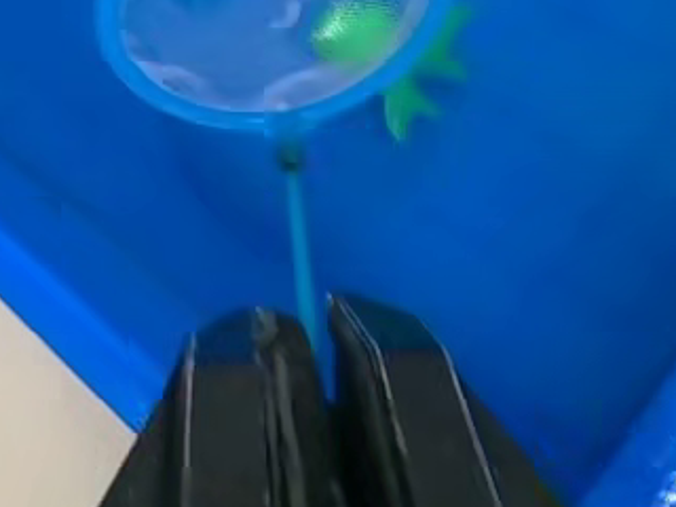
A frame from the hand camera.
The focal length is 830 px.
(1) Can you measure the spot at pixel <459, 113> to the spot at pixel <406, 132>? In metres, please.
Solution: Around 0.012 meters
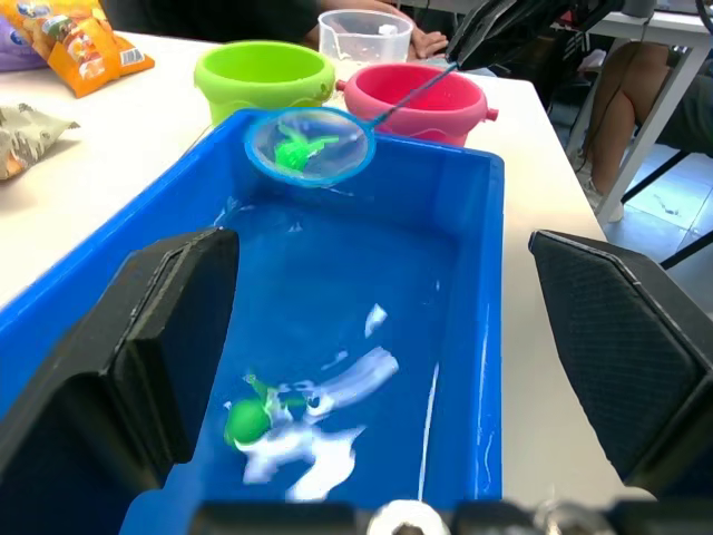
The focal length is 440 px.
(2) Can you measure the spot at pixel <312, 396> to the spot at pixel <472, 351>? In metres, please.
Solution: Around 0.086 meters
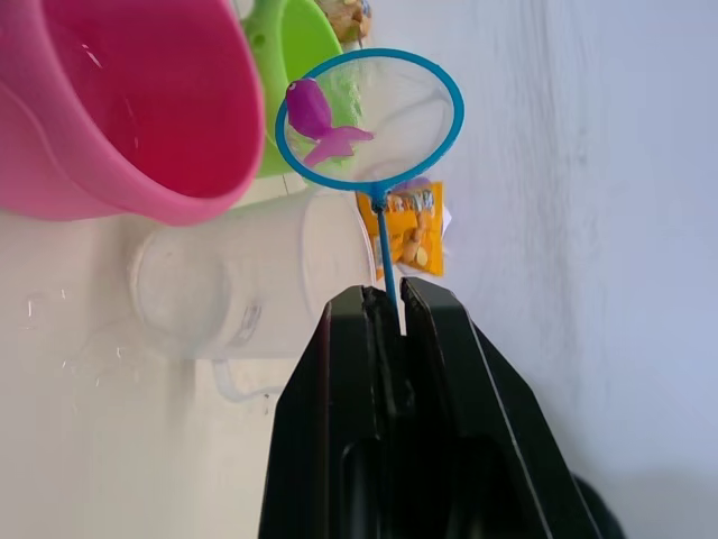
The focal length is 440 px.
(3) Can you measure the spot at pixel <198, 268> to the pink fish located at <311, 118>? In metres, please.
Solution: Around 0.093 meters
